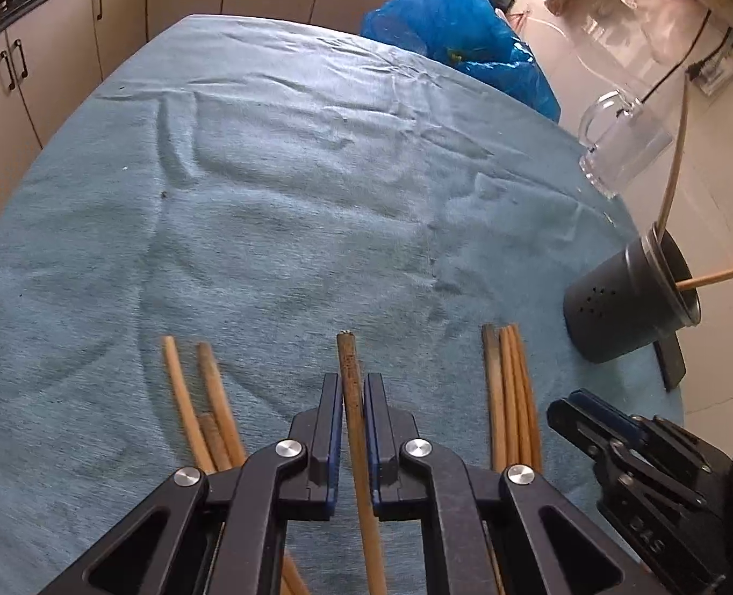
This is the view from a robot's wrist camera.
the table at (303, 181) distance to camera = 198 mm.
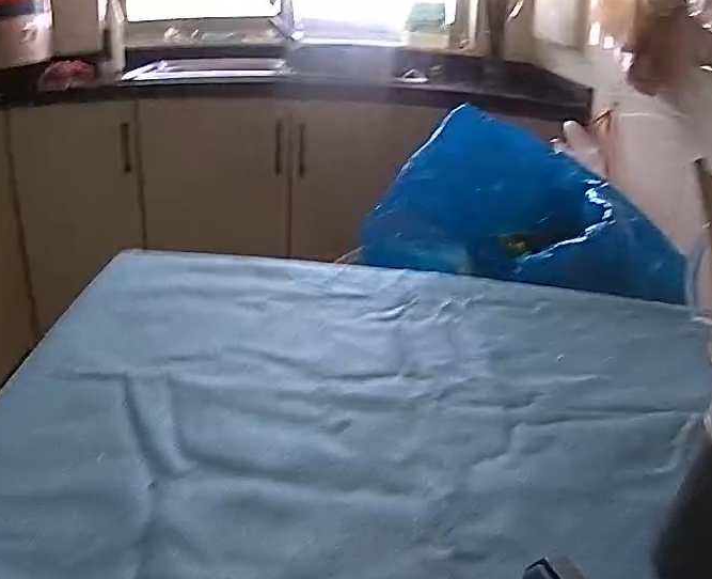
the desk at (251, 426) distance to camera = 409 mm.
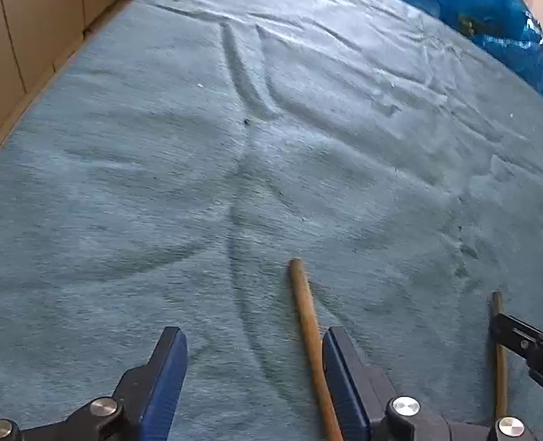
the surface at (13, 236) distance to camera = 153 mm.
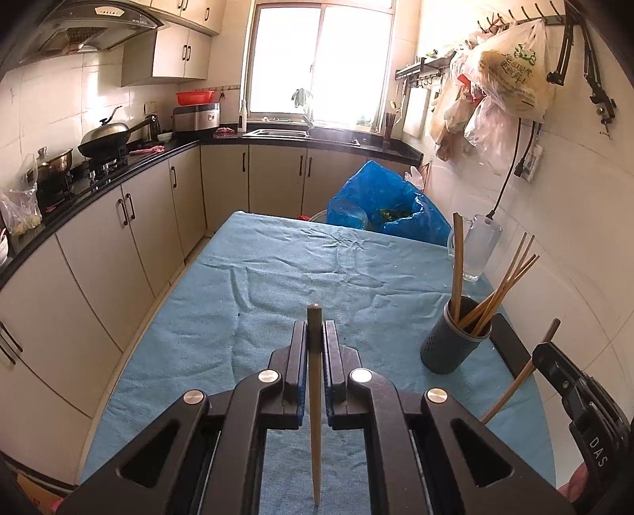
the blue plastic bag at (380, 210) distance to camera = 883 mm.
